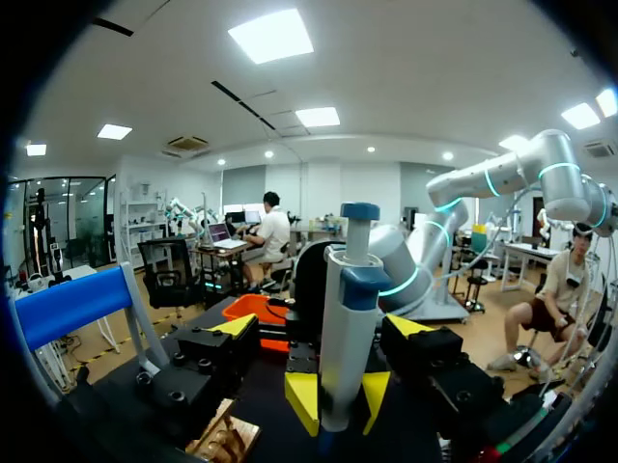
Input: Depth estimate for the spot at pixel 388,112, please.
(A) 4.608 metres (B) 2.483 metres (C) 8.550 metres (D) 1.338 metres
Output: (B)
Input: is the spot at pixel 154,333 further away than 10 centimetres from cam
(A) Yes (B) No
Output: (A)
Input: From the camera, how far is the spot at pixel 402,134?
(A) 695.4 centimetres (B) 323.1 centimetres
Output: (B)
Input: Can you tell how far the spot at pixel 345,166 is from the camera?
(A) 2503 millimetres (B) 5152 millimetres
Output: (B)
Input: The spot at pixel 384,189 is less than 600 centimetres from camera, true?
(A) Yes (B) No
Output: (A)
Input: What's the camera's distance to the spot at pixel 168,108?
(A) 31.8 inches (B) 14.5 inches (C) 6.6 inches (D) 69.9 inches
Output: (D)
